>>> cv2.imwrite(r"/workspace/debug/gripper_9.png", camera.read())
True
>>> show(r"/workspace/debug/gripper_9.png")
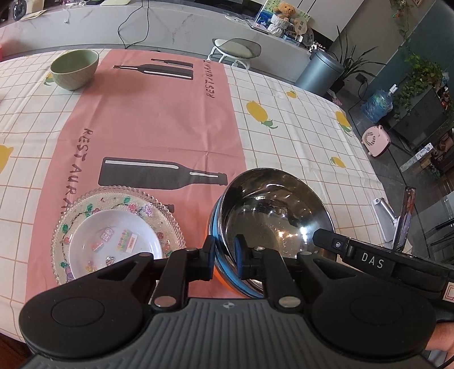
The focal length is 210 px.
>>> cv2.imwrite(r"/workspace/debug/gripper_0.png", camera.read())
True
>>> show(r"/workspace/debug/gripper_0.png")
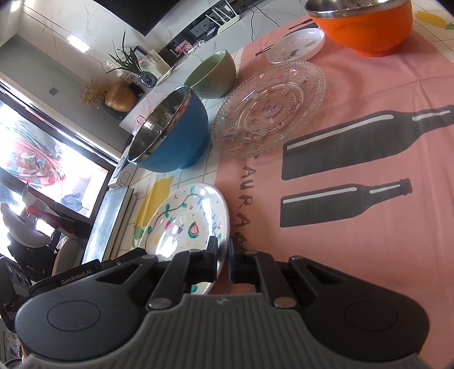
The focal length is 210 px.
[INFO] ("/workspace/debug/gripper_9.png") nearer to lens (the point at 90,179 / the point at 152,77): point at 90,179
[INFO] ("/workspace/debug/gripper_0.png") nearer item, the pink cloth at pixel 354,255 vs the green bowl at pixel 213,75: pink cloth
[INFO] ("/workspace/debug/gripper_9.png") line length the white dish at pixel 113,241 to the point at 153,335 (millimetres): 175
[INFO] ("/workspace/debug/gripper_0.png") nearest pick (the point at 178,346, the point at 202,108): point at 178,346
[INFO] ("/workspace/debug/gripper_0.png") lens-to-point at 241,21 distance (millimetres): 1017
